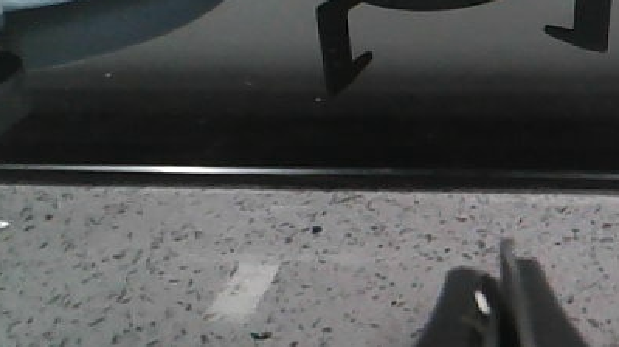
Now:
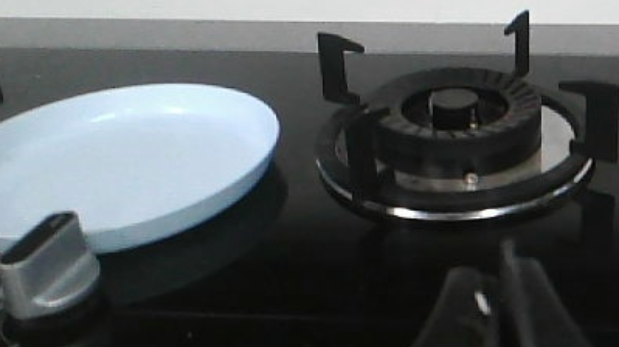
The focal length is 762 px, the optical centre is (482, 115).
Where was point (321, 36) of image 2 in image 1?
out of view
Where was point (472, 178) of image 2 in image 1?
out of view
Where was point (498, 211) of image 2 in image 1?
out of view
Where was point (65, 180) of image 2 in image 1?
out of view
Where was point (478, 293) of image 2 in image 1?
on the gripper
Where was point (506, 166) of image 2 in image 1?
out of view
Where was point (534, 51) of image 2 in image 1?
out of view
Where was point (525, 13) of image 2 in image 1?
out of view
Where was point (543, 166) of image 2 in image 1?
out of view
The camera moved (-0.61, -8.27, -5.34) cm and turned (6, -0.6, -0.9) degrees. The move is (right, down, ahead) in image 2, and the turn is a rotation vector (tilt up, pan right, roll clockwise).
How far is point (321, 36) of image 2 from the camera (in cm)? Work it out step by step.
Same point in image 1: out of view, so can't triangulate
Depth ≈ 51.6 cm
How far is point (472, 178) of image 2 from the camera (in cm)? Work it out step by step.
Same point in image 1: out of view, so can't triangulate
Depth ≈ 43.6 cm
